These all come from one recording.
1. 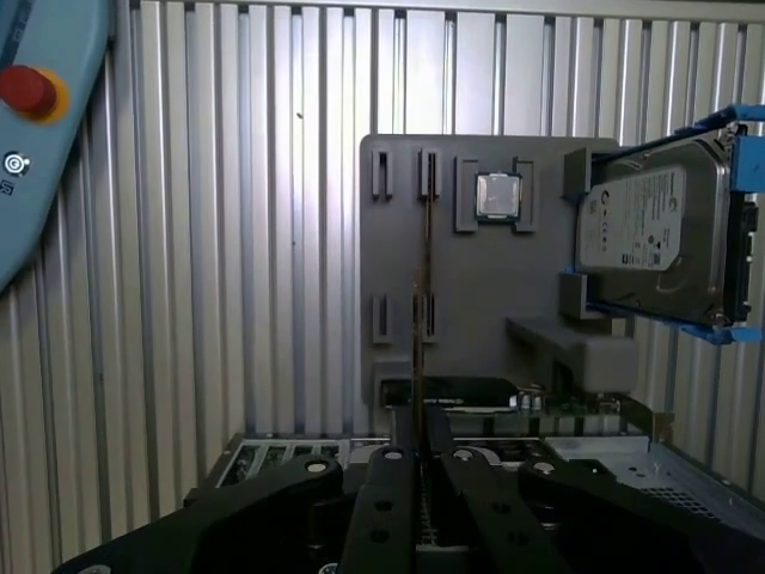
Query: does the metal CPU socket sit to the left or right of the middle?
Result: right
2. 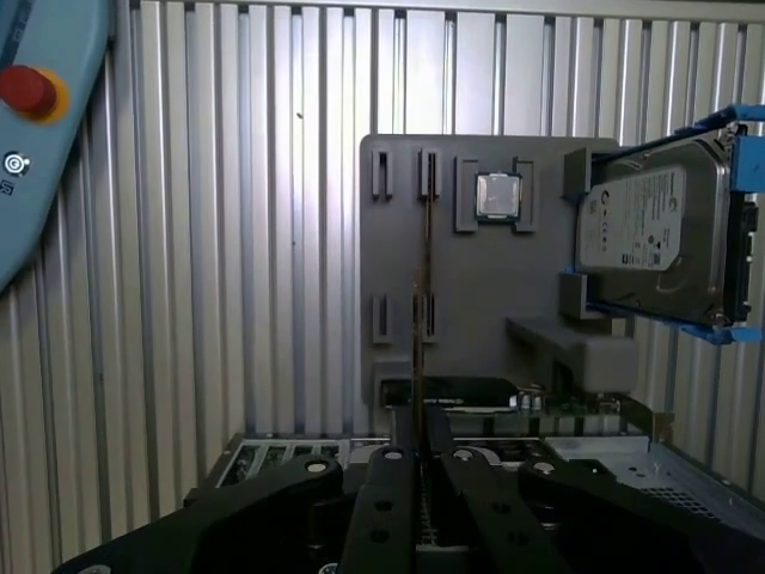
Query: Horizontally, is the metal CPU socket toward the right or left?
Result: right
